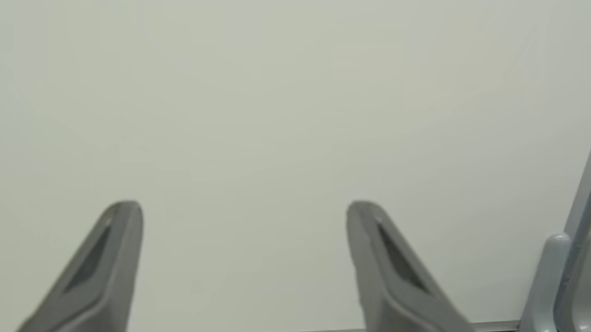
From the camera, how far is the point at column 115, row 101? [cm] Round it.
61 cm

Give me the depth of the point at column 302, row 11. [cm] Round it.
63 cm

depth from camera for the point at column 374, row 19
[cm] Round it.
65 cm

